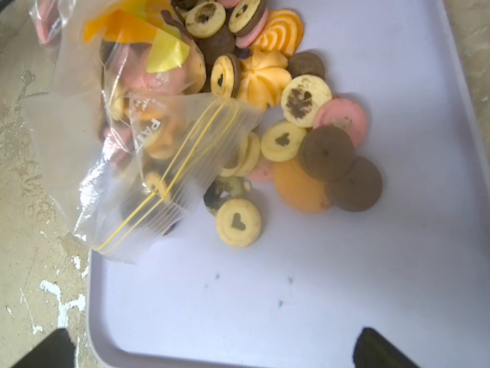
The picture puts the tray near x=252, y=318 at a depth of eighteen centimetres.
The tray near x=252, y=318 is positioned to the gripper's right.
